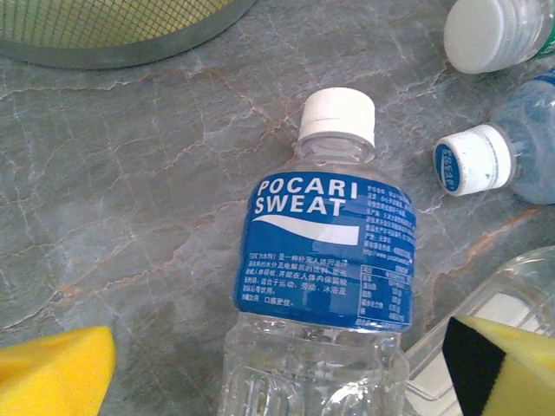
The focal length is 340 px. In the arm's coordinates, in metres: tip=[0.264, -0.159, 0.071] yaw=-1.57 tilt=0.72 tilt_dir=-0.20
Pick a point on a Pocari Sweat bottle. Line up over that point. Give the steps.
Pocari Sweat bottle: pixel (329, 251)
Where the gripper would land: (273, 332)
Offset right in the picture ~ 0.015 m
Offset up in the picture ~ 0.023 m
Picture right, in the arm's axes = (cos(yaw), sin(yaw)) = (cos(-1.57), sin(-1.57)) = (0.001, -1.000)
Picture up, in the arm's axes = (-sin(yaw), cos(yaw)) = (1.000, 0.001)
Move = offset right * picture right + offset up * picture up = 0.015 * (0.001, -1.000) + 0.023 * (1.000, 0.001) = (0.023, -0.015) m
Goal = tip + move = (0.264, -0.159) + (0.023, -0.015) = (0.287, -0.174) m
Distance to move = sqrt(0.023**2 + (-0.015)**2) = 0.027 m
Lined up already (within 0.02 m)? 0.027 >= 0.02, so no
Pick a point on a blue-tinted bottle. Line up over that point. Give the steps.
Blue-tinted bottle: pixel (520, 139)
Where the gripper would land: (273, 332)
Offset right in the picture ~ 0.115 m
Offset up in the picture ~ 0.077 m
Picture right, in the arm's axes = (cos(yaw), sin(yaw)) = (cos(-1.57), sin(-1.57)) = (0.001, -1.000)
Picture up, in the arm's axes = (-sin(yaw), cos(yaw)) = (1.000, 0.001)
Move = offset right * picture right + offset up * picture up = 0.115 * (0.001, -1.000) + 0.077 * (1.000, 0.001) = (0.077, -0.115) m
Goal = tip + move = (0.264, -0.159) + (0.077, -0.115) = (0.341, -0.274) m
Distance to move = sqrt(0.077**2 + (-0.115)**2) = 0.138 m
Lined up already (within 0.02 m)? 0.138 >= 0.02, so no
